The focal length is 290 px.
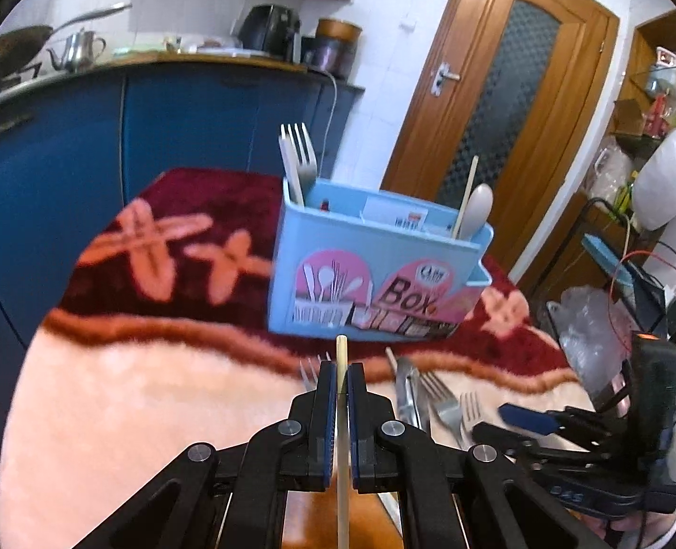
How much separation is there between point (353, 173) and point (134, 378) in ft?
5.219

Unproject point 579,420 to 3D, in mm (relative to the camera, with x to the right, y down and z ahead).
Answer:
(194, 114, 152)

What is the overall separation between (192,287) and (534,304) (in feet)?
2.267

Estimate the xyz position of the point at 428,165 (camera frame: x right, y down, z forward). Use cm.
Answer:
(44.2, -54.2, 132.9)

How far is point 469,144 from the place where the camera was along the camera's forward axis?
1.210 m

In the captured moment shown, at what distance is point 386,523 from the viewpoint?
125 mm

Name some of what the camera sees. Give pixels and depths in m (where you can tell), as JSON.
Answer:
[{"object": "pale spoon", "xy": [476, 207], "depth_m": 0.248}, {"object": "wooden door", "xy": [507, 79], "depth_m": 0.970}, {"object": "light blue plastic utensil box", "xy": [375, 264], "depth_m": 0.194}, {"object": "pale wooden chopstick", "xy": [342, 444]}]

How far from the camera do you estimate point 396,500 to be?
0.452 feet

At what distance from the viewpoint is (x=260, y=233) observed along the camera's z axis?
0.323 metres

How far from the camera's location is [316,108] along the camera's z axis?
1.092 meters

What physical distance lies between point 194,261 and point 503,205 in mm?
1463

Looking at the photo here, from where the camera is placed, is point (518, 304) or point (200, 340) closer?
point (200, 340)

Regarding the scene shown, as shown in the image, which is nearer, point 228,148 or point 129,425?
point 129,425

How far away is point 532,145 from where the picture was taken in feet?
3.577

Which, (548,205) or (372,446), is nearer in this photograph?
(372,446)

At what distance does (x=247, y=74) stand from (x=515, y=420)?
3.042ft

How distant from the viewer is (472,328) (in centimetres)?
31.4

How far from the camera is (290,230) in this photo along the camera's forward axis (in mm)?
177
